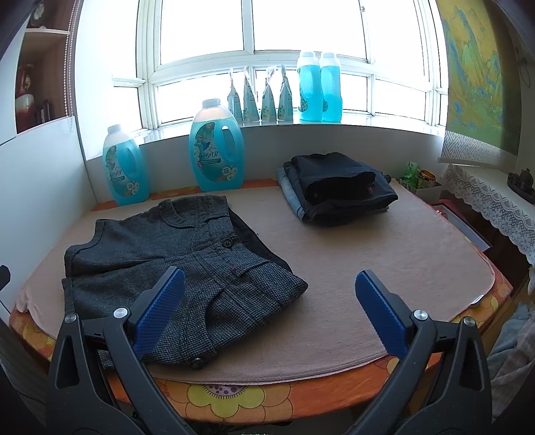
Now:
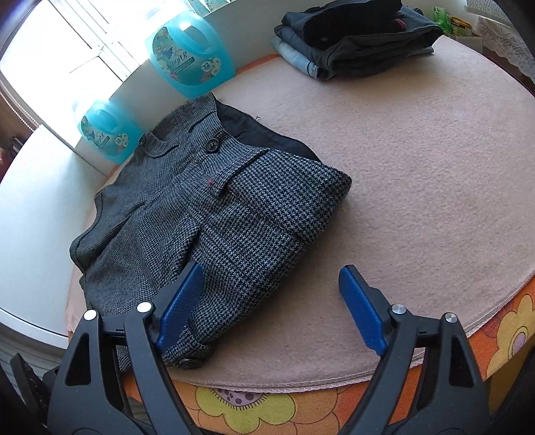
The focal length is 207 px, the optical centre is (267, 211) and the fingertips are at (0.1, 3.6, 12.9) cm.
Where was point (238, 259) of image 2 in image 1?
[248, 308]
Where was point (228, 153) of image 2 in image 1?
[239, 253]
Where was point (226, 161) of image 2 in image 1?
[240, 258]
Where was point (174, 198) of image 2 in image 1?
[200, 266]
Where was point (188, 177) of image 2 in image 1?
[209, 257]
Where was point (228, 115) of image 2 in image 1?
[237, 223]
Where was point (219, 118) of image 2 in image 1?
[232, 224]
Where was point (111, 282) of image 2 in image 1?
[113, 300]
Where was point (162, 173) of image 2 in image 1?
[180, 243]
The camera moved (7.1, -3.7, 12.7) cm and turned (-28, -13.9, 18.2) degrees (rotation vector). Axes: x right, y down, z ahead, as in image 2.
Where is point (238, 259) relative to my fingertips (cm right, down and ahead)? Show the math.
In image 1: (248, 308)
Lens distortion: small
With the camera's turn undone = (248, 308) rotated by (28, 13.9, -18.2) degrees = (312, 196)
Disparity in x = 312 − 238 = 74 px
Pixels from centre = 312 − 267 = 45 px
Depth = (focal length × move right − pixels from centre × move ahead) ÷ disparity = (207 × 7.1 − 45 × 12.7) ÷ 74 = (1469.7 − 571.5) ÷ 74 = 898.2 ÷ 74 = 12.1 cm
Right of the camera = (x − centre x) × depth ÷ focal length = (238 − 267) × 12.1 ÷ 207 = -1.7 cm
Down from the camera = (y − centre y) × depth ÷ focal length = (259 − 211) × 12.1 ÷ 207 = 2.8 cm
Offset = (right, down, depth) − fingertips = (-1.7, 2.8, 12.1) − (0.1, 3.6, 12.9) = (-1.8, -0.8, -0.8) cm
Would closing now pinch that exact spot? yes
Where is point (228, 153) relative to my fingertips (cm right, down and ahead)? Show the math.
In image 1: (239, 253)
Lens distortion: small
With the camera's turn undone = (239, 253) rotated by (28, 13.9, -18.2) degrees = (288, 149)
Disparity in x = 288 − 228 = 60 px
Pixels from centre = 288 − 267 = 21 px
Depth = (focal length × move right − pixels from centre × move ahead) ÷ disparity = (207 × 7.1 − 21 × 12.7) ÷ 60 = (1469.7 − 266.7) ÷ 60 = 1203 ÷ 60 = 20.1 cm
Right of the camera ≈ -4.0 cm
Down from the camera ≈ -5.8 cm
Offset = (right, down, depth) − fingertips = (-4.0, -5.8, 20.1) − (0.1, 3.6, 12.9) = (-4.1, -9.4, 7.2) cm
Would closing now pinch that exact spot? no
